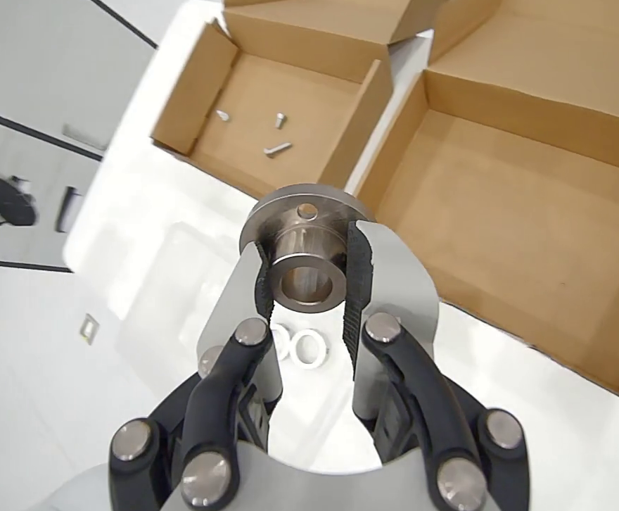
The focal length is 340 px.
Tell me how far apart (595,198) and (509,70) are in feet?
0.526

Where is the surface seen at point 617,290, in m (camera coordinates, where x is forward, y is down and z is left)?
(0.290, 0.035, -0.295)

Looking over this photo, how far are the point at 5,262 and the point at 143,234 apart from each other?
28.74 inches

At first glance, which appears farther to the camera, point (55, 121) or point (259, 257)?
point (55, 121)

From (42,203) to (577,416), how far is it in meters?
1.262

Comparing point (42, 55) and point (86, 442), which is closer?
point (42, 55)

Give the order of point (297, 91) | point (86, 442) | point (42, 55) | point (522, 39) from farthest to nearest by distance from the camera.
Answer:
point (86, 442) → point (42, 55) → point (297, 91) → point (522, 39)

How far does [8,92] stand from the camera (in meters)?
0.780

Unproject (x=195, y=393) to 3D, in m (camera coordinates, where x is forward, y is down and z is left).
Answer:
(0.075, 0.030, 0.025)

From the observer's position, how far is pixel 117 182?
0.680m

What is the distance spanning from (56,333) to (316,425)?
200.4 cm

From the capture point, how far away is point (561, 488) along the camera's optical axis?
11.54 inches

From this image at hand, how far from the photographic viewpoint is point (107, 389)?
1621 mm

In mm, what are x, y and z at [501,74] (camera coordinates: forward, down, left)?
(321, -187, -194)

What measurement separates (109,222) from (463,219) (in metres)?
0.641

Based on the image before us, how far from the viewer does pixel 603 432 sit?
0.927 ft

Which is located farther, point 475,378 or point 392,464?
point 475,378

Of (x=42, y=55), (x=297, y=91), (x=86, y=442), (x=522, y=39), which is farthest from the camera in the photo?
(x=86, y=442)

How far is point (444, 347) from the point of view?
36.4 centimetres

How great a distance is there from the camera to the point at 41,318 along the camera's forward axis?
1966mm

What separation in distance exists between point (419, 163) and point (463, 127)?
6.7 cm

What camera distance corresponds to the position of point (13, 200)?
318 millimetres

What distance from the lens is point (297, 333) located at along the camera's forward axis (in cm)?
44.1
